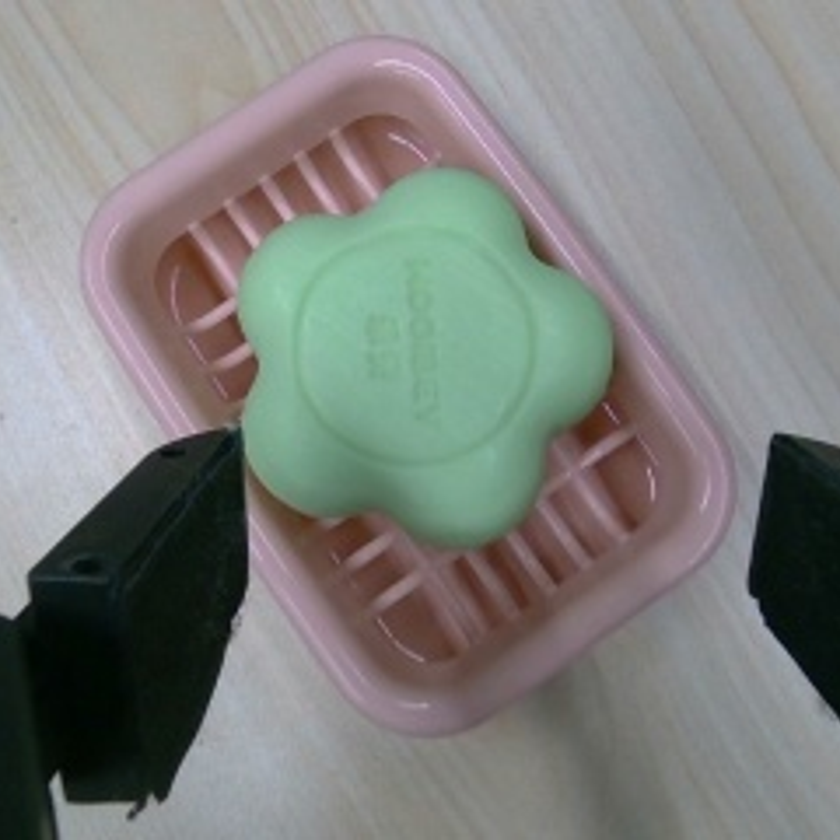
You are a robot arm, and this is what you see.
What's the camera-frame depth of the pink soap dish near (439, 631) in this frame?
About 5.9in.
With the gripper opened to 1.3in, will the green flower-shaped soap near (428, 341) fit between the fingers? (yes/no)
no
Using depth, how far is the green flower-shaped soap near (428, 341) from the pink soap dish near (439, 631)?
Looks like 2.4in.
